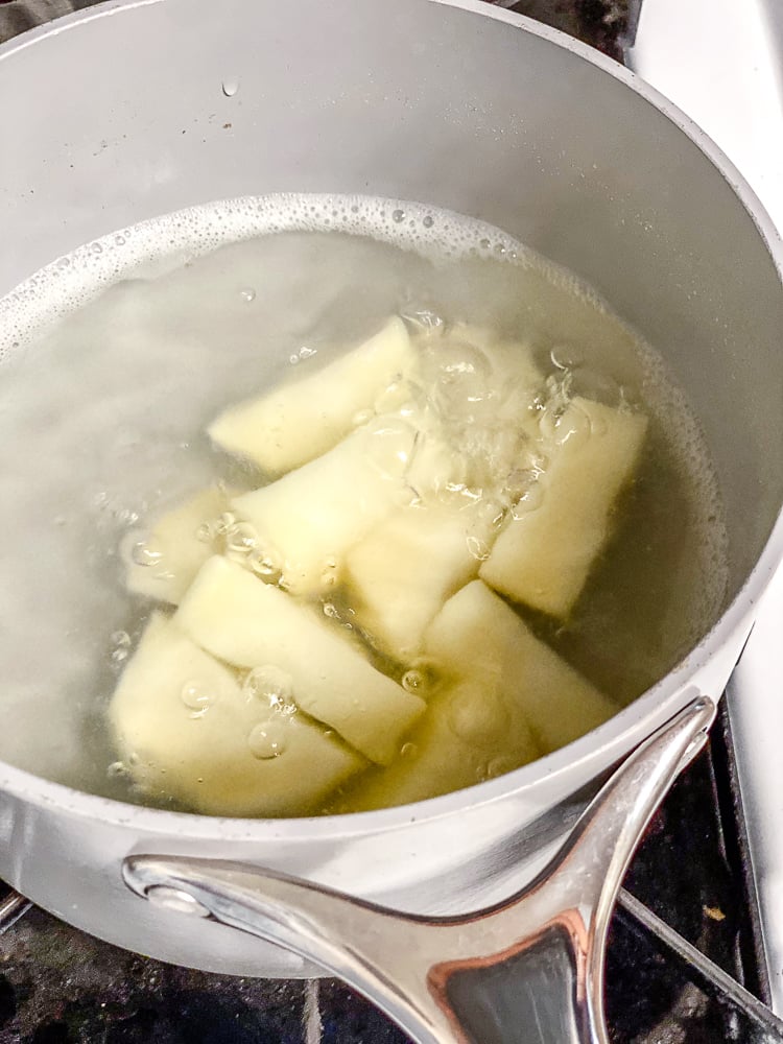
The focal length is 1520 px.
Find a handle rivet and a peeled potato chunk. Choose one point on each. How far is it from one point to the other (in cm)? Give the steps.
Handle rivet: pixel (175, 900), depth: about 30.4 cm
Peeled potato chunk: pixel (217, 735), depth: about 38.3 cm
Offset across the image: about 2.2 cm
Depth offset = 38.3 - 30.4 = 7.9 cm
Straight-line distance = sqrt(offset across the image^2 + depth offset^2) = sqrt(2.2^2 + 7.9^2) = 8.2 cm
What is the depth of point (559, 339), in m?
0.491
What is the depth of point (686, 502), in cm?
44.2
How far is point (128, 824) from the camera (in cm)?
28.6
